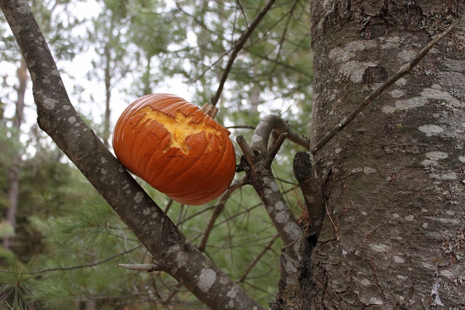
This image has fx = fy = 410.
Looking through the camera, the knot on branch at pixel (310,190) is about 686mm away.
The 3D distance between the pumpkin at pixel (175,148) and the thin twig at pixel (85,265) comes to 627mm.
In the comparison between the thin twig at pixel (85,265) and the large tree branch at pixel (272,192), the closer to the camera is the large tree branch.
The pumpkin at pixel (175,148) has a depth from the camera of 749mm.
